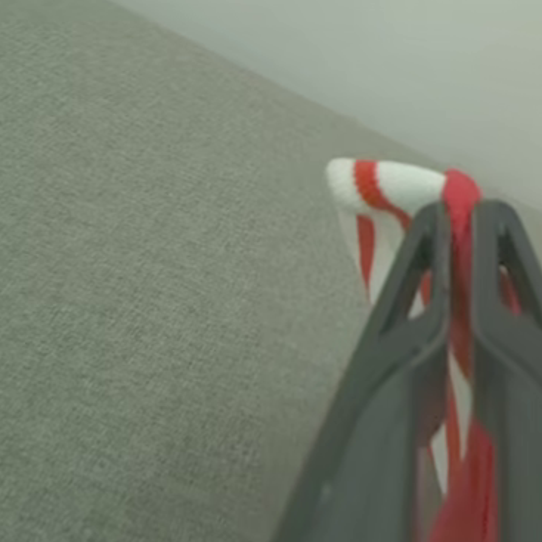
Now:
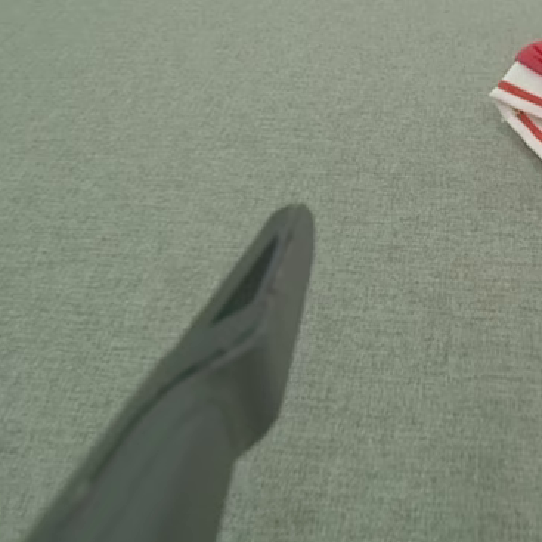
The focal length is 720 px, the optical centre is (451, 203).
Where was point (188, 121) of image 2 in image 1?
out of view
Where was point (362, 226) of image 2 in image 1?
out of view
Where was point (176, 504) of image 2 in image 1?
on the gripper
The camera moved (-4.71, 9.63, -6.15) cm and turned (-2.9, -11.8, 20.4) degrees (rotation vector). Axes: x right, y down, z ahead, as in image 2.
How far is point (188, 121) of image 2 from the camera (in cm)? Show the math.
In image 1: out of view, so can't triangulate
Depth by eye ≈ 30.5 cm
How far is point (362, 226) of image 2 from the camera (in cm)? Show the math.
In image 1: out of view, so can't triangulate
Depth by eye ≈ 25.7 cm
